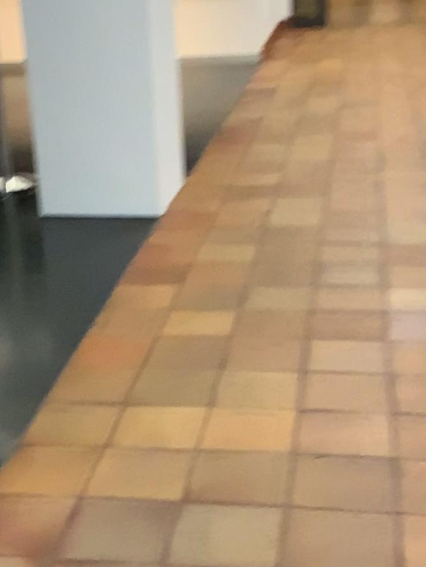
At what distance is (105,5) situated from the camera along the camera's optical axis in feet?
14.5

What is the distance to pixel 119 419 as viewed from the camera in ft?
9.15

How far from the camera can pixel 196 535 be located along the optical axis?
2.27 m

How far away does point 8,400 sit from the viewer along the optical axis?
2.93 metres

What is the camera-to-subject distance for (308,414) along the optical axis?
9.08 ft

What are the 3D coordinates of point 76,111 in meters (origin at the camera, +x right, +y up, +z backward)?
(-0.62, 0.78, -4.64)

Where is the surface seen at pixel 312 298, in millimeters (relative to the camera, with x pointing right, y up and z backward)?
(341, -54, -3538)

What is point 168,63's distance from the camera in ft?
15.1

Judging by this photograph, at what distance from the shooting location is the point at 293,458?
101 inches

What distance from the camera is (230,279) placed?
12.3ft

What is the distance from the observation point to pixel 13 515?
93.3 inches

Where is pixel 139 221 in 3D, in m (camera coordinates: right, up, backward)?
(-0.33, 0.27, -4.49)
